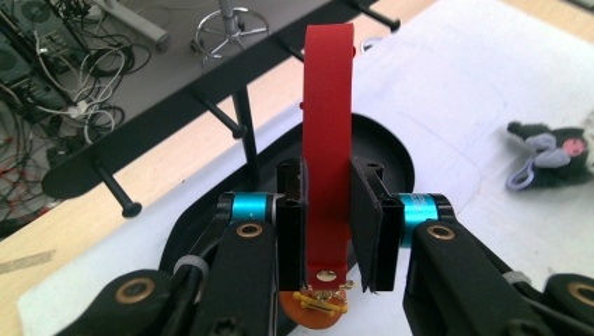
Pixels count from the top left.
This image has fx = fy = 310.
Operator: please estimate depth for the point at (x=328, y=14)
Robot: 8.2 inches
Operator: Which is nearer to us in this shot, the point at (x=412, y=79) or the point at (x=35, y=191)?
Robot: The point at (x=412, y=79)
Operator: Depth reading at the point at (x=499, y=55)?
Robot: 18.3 inches
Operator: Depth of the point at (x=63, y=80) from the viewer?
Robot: 49.3 inches
